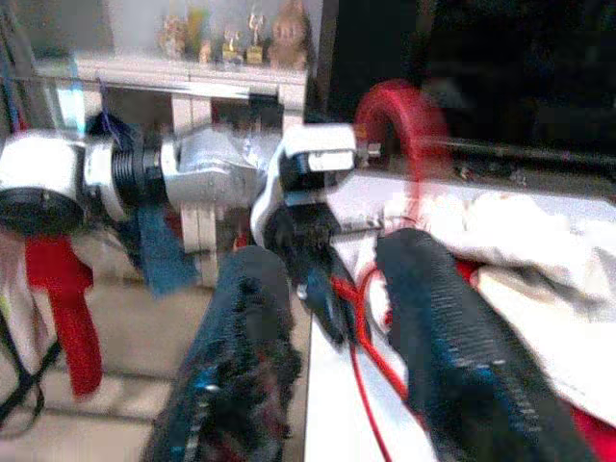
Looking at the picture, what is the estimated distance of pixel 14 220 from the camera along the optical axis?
278 millimetres

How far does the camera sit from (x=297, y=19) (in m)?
1.099

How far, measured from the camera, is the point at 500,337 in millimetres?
63

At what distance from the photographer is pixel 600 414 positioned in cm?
29.0

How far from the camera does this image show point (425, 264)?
79mm

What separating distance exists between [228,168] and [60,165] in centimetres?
12.4

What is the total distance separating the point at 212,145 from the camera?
0.973ft

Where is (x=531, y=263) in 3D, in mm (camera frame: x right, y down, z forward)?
(240, 35, 417)

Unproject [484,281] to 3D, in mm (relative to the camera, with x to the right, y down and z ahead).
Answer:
(187, 55, 413)

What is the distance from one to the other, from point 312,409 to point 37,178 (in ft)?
0.973

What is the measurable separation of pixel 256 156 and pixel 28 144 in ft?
0.541

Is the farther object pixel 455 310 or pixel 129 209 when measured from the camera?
pixel 129 209

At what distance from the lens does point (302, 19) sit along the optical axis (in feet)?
3.601

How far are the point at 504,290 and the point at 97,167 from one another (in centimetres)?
39.7

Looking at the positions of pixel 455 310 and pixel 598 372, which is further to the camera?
pixel 598 372

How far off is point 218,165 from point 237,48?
3.315 feet

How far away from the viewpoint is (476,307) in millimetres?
68

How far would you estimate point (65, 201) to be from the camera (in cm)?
28.3

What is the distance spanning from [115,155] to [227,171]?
0.096m

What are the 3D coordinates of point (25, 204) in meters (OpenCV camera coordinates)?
(-0.198, -0.018, 0.272)

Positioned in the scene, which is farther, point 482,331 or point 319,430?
point 319,430
